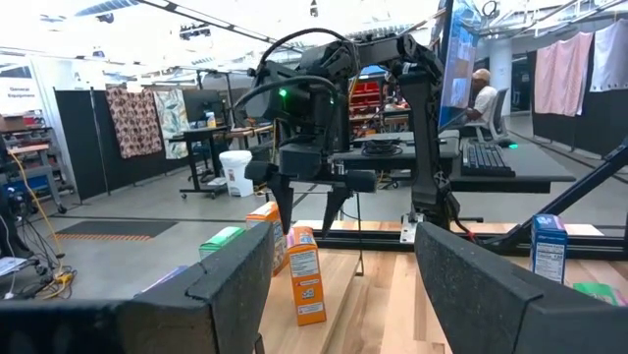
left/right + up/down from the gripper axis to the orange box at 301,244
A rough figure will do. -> Left: 3 cm, then down: 18 cm.
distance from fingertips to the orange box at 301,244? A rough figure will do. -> 34 cm.
